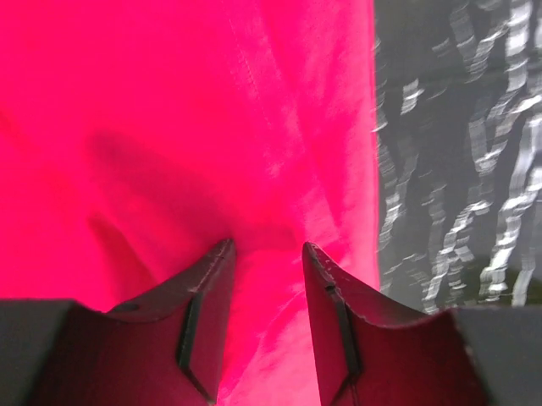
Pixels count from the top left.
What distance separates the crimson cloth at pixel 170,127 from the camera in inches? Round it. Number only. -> 5
